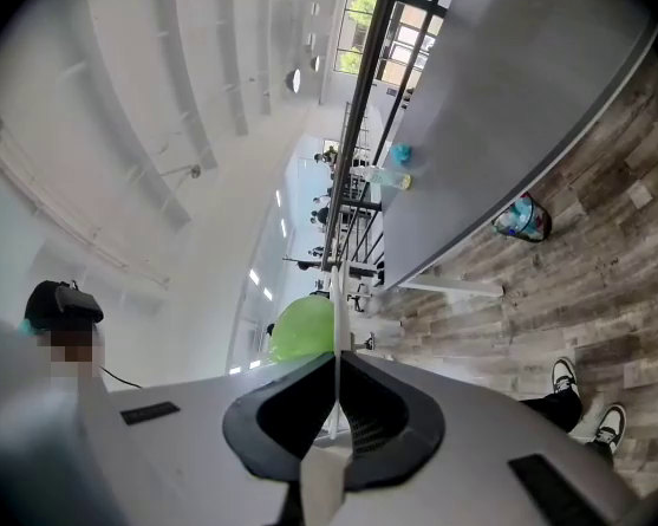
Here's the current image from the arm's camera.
[request] what is distance of the spot at <216, 348> to the camera
[reply] 2.40 metres
[request] I want to know how far the spot at <193, 210> is from the camera.
[reply] 2.79 metres
[request] The spot at <298, 203> nearer to the lens than the spot at <219, 335>?
[reply] No
[request] The spot at <461, 286> and the spot at <226, 281>: which is further from the camera?
[reply] The spot at <226, 281>
[request] Check: the spot at <190, 219> nearer than 2 metres to camera?
[reply] No
